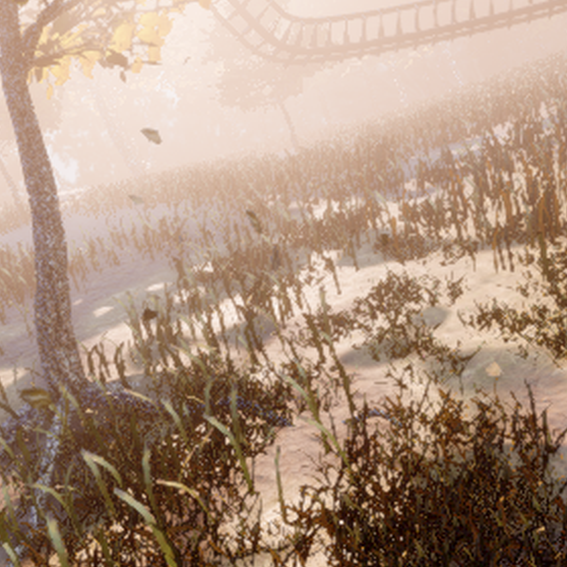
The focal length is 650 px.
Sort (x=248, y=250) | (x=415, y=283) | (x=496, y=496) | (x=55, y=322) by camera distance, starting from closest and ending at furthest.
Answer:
(x=496, y=496), (x=55, y=322), (x=415, y=283), (x=248, y=250)

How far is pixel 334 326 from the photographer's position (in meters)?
10.8

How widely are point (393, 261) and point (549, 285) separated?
4218mm

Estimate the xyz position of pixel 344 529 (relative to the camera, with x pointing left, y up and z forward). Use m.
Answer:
(-0.52, -2.13, 5.52)

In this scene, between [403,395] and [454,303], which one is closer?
[403,395]

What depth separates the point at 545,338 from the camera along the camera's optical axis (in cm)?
876

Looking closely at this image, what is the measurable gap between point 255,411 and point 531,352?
3.76 meters

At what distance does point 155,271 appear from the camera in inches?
726

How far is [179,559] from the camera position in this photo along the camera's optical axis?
19.8 feet

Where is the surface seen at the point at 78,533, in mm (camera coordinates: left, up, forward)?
(2132, -2607, 6634)

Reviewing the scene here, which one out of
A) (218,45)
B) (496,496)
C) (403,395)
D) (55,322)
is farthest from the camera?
(218,45)

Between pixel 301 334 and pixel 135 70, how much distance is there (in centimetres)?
695

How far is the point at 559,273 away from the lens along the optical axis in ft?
36.7

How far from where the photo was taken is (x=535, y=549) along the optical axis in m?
4.77

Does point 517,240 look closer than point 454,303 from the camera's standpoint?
No

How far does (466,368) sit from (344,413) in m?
1.77

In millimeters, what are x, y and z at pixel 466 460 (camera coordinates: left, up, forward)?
(-1808, -1764, 6390)

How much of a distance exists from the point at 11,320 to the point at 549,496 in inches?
590

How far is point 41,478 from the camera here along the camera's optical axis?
8374 mm

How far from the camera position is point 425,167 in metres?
21.8

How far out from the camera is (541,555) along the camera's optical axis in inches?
195

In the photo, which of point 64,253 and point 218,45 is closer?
point 64,253

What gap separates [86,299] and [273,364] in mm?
8790
